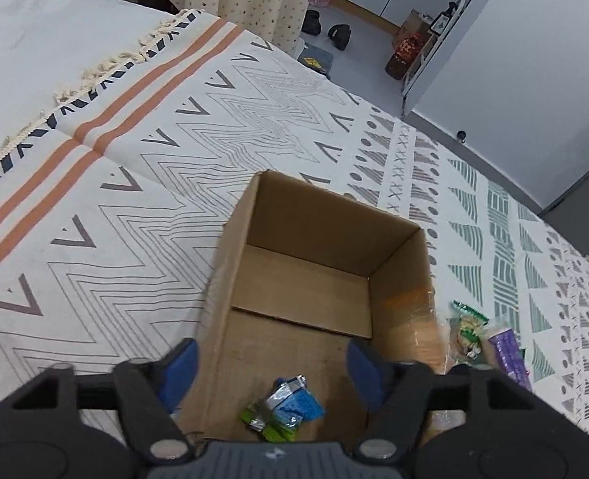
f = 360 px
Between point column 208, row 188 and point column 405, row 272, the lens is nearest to point column 405, row 272.
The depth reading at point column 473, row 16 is 1135 mm.
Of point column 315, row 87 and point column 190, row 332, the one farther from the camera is point column 315, row 87.
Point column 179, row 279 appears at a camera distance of 310 mm.
